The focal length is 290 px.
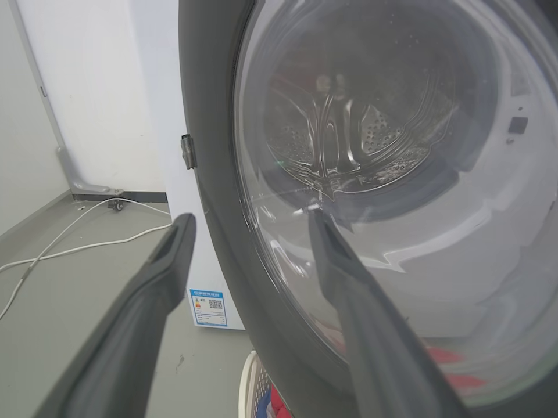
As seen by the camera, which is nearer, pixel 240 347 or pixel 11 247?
pixel 240 347

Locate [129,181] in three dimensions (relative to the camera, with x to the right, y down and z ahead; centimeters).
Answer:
(-61.6, -11.3, 113.4)

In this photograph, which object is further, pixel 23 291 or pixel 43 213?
pixel 43 213

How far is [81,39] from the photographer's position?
0.853 metres

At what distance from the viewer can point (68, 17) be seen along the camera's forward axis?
819 mm

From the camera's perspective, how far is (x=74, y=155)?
1.083 m

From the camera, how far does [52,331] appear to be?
0.652 metres

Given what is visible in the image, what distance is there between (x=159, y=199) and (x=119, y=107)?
383 millimetres

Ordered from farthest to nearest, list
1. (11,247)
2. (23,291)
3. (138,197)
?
(138,197) > (11,247) > (23,291)

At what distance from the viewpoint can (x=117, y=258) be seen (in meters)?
0.879

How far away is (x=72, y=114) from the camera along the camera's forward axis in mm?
989

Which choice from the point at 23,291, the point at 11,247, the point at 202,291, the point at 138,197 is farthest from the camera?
the point at 138,197

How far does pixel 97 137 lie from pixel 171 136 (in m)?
0.849

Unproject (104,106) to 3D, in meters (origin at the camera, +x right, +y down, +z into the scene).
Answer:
(-0.626, -0.369, 0.971)

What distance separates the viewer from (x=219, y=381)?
564mm

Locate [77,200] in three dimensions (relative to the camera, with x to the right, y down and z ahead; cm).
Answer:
(-86.3, -3.8, 115.9)

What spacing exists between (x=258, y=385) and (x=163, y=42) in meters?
0.509

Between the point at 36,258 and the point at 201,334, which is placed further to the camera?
the point at 36,258

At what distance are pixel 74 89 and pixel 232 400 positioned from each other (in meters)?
1.091

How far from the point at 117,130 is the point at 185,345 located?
0.814m

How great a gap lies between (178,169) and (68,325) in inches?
22.01

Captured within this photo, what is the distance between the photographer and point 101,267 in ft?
2.762

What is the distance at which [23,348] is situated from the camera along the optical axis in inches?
24.08
